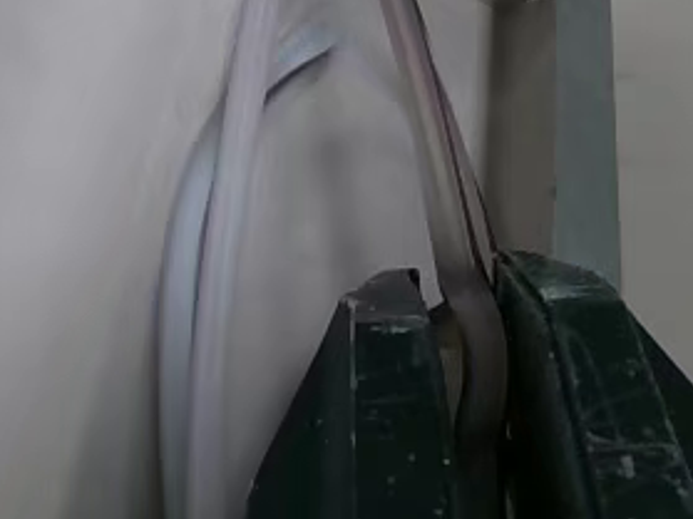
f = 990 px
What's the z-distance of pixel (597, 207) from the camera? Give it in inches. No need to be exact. Pixel (597, 207) sits about 4 in away.
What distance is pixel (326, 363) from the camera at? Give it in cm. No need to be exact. 8 cm or so.
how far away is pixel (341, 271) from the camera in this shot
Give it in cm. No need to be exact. About 12 cm from the camera.
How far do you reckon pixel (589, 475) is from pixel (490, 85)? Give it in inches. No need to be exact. Around 3 in.
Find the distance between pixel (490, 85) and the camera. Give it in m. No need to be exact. Approximately 0.14 m.
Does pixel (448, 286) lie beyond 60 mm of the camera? Yep.
